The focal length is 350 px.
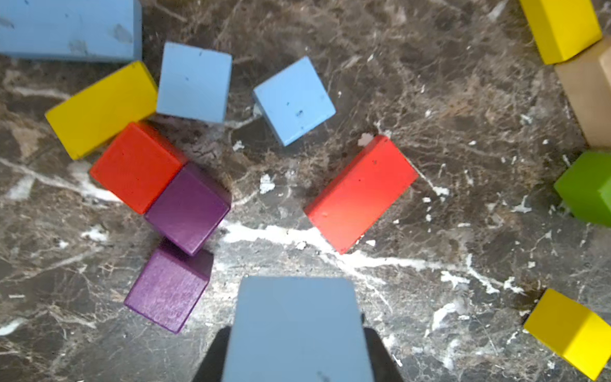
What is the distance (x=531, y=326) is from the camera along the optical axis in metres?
0.238

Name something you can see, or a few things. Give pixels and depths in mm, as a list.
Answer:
- blue bar [68, 24]: 150 mm
- blue block [297, 357]: 75 mm
- yellow bar [101, 108]: 161 mm

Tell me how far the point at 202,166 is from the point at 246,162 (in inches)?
0.95

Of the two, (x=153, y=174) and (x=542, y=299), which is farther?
(x=542, y=299)

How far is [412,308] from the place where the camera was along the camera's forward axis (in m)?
0.226

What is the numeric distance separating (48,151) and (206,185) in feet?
0.284

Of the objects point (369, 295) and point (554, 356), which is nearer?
point (369, 295)

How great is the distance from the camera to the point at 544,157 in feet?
0.741

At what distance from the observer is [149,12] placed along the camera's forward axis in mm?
169

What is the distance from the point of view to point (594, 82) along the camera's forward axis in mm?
199

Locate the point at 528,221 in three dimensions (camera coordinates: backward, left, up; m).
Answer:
(-0.231, -0.143, -0.017)

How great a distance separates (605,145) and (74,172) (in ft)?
1.011

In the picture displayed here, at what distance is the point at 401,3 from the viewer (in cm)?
19.2

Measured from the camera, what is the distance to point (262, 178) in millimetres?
195

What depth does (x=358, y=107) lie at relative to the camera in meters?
0.198

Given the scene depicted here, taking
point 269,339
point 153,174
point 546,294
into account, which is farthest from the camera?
point 546,294

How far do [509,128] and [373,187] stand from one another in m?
0.100

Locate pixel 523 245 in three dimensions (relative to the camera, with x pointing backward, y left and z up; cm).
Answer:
(-23.3, -14.0, -3.1)
